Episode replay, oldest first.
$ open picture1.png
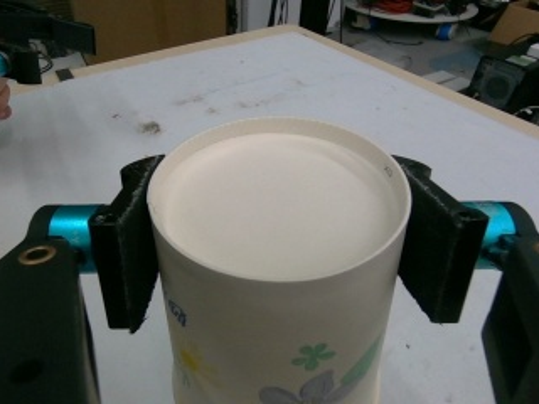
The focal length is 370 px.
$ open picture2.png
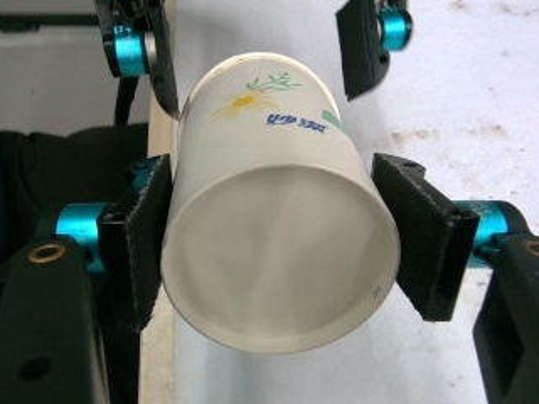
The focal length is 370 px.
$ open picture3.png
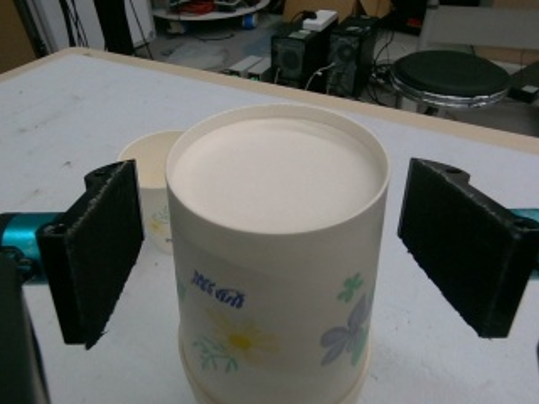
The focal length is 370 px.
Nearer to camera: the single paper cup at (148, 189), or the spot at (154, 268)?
The single paper cup at (148, 189)

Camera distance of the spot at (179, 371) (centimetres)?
22.4 centimeters

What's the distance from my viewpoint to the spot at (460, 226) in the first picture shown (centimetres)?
7.5 centimeters

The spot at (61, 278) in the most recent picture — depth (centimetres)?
6.6 centimeters

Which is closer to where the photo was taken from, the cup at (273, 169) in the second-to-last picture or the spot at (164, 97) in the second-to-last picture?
The cup at (273, 169) in the second-to-last picture

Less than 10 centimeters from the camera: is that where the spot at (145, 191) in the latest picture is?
No

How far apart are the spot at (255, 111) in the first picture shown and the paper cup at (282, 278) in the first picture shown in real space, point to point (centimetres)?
37.9 centimeters

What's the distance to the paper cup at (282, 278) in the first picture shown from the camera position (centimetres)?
6.5 centimeters

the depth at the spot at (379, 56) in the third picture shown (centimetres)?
229.9 centimeters

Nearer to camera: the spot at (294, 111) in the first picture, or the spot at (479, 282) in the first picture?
The spot at (479, 282) in the first picture

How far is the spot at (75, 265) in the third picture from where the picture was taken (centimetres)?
6.7 centimeters

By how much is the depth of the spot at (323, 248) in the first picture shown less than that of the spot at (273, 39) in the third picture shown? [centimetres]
156.5 centimeters

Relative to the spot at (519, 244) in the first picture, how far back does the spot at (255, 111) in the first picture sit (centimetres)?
35.3 centimeters

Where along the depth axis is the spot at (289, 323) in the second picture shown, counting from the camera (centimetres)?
8.9 centimeters

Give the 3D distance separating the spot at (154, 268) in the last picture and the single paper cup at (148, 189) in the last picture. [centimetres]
7.8 centimeters

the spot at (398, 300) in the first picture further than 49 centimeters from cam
No

